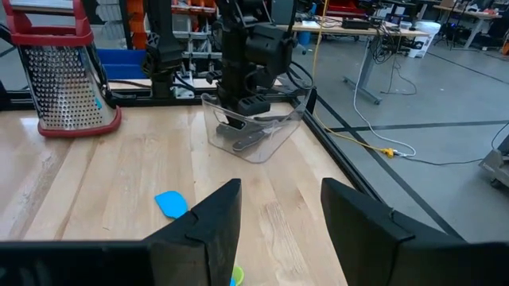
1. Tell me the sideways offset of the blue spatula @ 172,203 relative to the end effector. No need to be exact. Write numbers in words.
Fifteen centimetres to the left.
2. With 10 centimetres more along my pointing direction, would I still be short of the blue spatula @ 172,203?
Yes.
